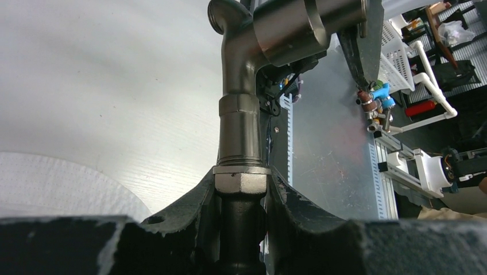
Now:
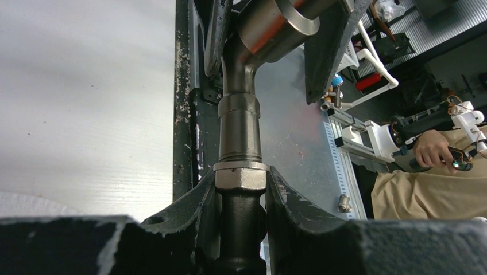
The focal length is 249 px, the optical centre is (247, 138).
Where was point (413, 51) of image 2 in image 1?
[478, 81]
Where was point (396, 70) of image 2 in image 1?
[455, 99]
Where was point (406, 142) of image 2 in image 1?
[461, 179]
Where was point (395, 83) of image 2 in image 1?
[454, 113]
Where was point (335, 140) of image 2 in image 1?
[379, 164]
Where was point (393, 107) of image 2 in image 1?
[446, 140]
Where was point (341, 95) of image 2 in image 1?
[391, 118]
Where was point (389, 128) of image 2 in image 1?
[442, 160]
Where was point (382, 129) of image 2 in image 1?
[433, 160]
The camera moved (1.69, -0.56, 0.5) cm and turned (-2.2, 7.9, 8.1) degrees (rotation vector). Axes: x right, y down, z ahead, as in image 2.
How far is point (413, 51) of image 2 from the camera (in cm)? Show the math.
In image 1: (478, 81)
Lens distortion: small
Corrected for the turn = (478, 81) rotated by (2.2, -7.9, -8.1) degrees = (414, 51)
Shift in x = 414 − 413 = 1 px, too small to triangulate
Estimated depth ≈ 369.6 cm
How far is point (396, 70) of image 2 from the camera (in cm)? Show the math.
In image 1: (455, 99)
Lens distortion: small
Corrected for the turn = (455, 99) rotated by (2.2, -7.9, -8.1) degrees = (397, 69)
Shift in x = 397 − 396 = 1 px, too small to triangulate
Estimated depth ≈ 391.6 cm
